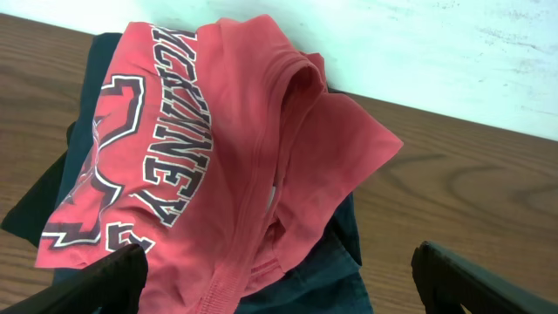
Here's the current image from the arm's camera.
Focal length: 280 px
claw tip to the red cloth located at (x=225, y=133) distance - 14.7 centimetres
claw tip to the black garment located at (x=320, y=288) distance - 13.7 centimetres
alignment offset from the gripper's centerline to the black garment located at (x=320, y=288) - right by 3.0 centimetres / down by 10.9 centimetres
